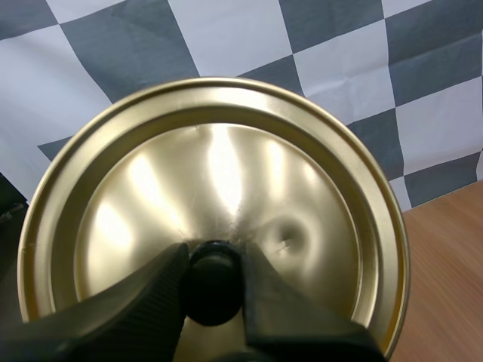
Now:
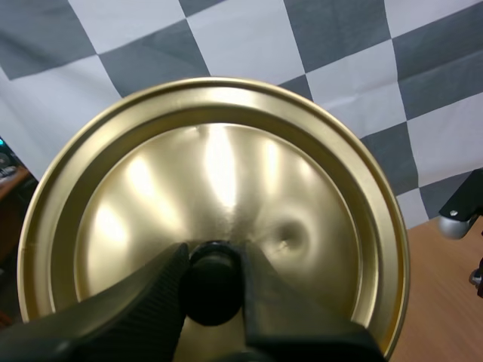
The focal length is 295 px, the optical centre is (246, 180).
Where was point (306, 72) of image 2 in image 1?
[293, 53]
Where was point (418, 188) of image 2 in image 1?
[403, 177]
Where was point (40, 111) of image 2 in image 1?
out of view
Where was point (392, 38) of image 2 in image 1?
[385, 18]
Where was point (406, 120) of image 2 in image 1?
[395, 106]
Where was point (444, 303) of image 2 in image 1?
[426, 292]
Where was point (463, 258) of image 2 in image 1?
[444, 247]
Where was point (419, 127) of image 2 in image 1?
[407, 114]
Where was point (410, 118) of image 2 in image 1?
[399, 105]
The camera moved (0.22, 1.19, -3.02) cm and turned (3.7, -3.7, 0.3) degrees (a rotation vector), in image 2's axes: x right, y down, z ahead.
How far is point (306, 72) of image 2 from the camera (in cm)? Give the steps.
Match in image 1: (293, 53)
Lens distortion: small
Without the rotation = (293, 53) rotated by (-3.7, 3.7, -0.3) degrees = (311, 73)
Shift in x = 311 - 306 = 5 px, too small to triangulate
Depth by eye ≈ 52.3 cm
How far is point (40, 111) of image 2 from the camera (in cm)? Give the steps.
Match in image 1: out of view, so can't triangulate
Depth by eye ≈ 50.2 cm
